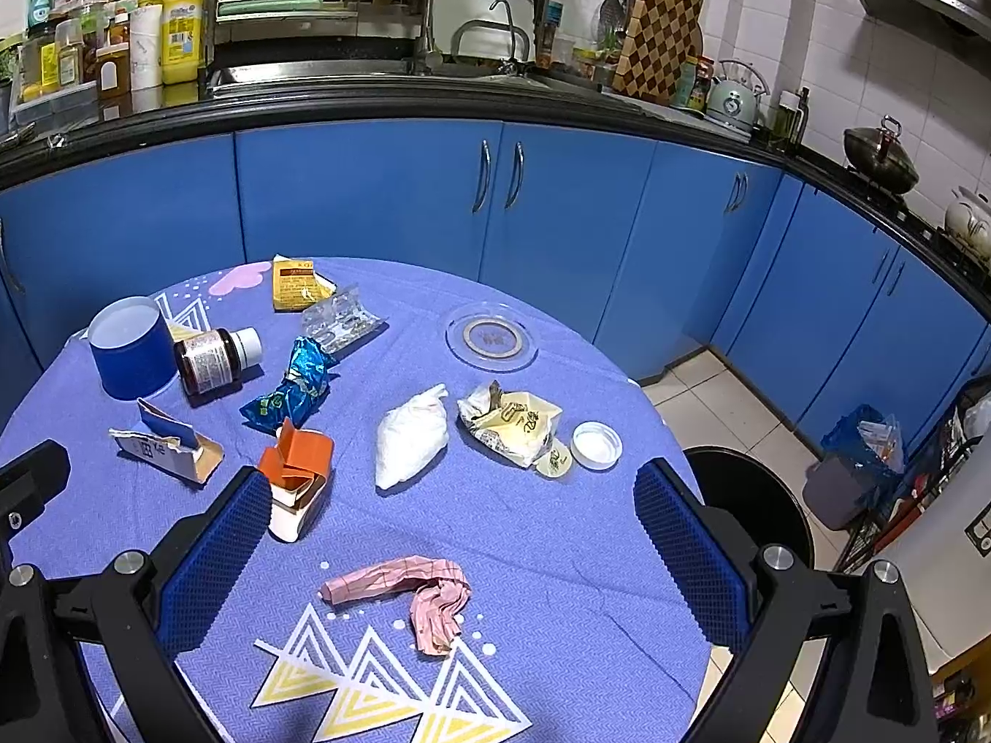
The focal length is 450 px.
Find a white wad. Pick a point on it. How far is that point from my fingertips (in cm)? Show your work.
Where the fingertips would meet: pixel (455, 461), depth ≈ 12.9 cm
White wad: pixel (413, 445), depth ≈ 28.8 cm
Forward = object depth - fingertip depth = 28.8 - 12.9 = 15.9 cm
Right of the fingertips ≈ -2.6 cm
Down from the fingertips ≈ 3.4 cm
Straight-line distance = sqrt(forward^2 + right^2 + down^2) = sqrt(15.9^2 + (-2.6)^2 + 3.4^2) = 16.5 cm
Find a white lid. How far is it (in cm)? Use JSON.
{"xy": [597, 446], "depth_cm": 32.2}
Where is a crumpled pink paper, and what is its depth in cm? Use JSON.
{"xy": [436, 575], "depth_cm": 21.6}
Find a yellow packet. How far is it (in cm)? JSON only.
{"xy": [296, 284], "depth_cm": 40.8}
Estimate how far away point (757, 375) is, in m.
1.31
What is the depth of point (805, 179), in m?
0.99
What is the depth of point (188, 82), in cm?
61.2
